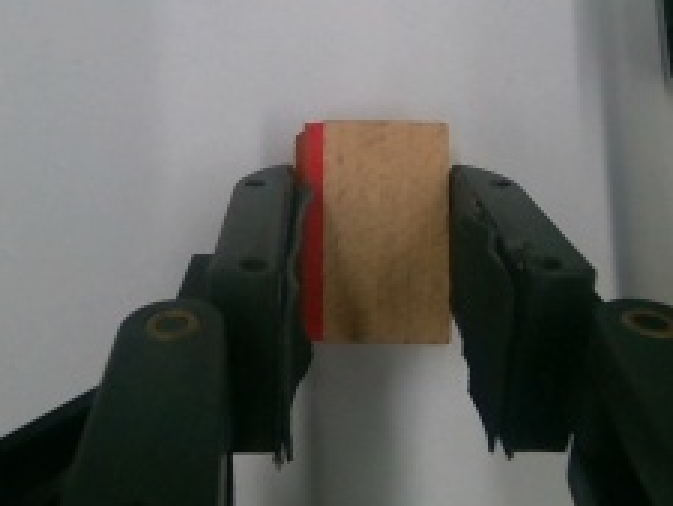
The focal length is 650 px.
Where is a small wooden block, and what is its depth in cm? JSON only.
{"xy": [375, 232], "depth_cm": 8.8}
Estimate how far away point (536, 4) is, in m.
0.123
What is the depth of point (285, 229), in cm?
8.1
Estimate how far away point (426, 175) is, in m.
0.089
